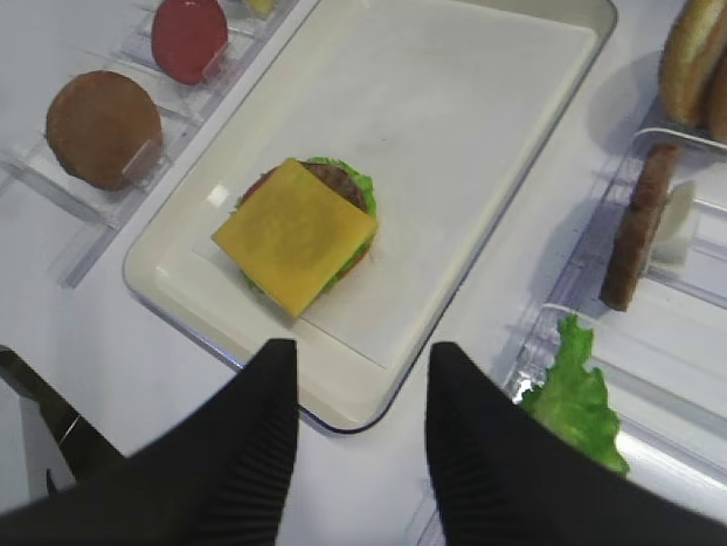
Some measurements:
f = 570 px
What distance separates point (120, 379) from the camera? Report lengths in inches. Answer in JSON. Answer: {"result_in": 17.3}
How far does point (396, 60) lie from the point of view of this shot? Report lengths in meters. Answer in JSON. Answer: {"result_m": 0.485}
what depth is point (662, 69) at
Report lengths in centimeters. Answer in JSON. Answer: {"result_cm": 32.4}
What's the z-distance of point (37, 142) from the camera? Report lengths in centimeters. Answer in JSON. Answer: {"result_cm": 59.8}
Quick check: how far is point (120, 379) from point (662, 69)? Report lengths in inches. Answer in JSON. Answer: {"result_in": 16.6}
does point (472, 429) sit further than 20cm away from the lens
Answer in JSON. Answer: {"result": false}
